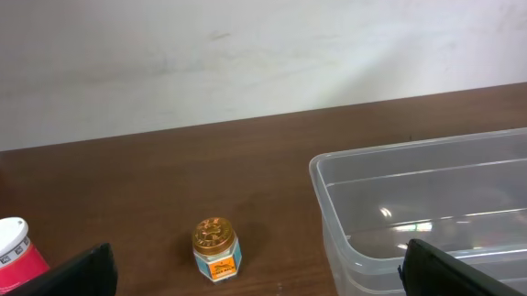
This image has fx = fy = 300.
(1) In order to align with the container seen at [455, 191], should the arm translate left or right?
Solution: right
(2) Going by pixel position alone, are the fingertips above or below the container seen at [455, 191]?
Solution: below
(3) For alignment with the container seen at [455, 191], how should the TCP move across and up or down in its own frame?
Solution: 0.218 meters right, 0.114 meters down
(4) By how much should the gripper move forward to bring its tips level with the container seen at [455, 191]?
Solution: 0.207 meters
